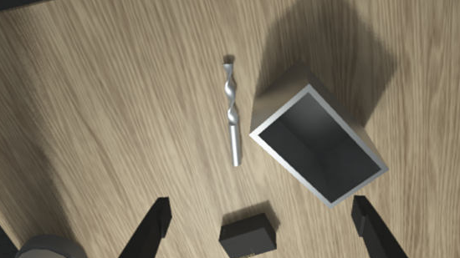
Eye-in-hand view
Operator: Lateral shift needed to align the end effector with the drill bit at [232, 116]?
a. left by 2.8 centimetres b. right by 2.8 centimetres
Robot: a
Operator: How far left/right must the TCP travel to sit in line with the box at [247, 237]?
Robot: Left by 1.4 centimetres
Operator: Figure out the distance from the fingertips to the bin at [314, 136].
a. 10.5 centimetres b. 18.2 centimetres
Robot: b
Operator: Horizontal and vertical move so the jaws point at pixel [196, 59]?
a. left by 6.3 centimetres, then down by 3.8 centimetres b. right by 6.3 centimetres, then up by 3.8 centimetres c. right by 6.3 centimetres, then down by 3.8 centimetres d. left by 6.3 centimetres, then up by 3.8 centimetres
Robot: d
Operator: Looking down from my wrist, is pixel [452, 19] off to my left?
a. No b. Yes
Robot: a
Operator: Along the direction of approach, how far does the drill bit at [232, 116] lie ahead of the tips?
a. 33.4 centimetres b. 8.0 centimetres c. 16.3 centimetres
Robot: c
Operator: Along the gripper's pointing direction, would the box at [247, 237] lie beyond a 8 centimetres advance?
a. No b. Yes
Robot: b
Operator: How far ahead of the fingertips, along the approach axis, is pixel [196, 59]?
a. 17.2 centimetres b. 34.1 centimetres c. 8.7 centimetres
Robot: a
